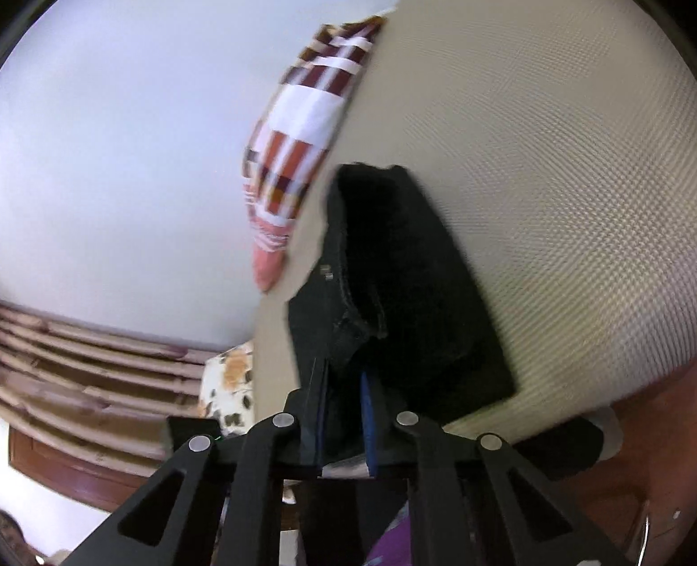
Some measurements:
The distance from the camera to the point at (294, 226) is 581 millimeters.
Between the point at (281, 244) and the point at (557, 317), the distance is 575 millimeters.
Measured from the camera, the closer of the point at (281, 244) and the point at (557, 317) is the point at (557, 317).
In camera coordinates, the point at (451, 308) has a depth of 139 millimeters.
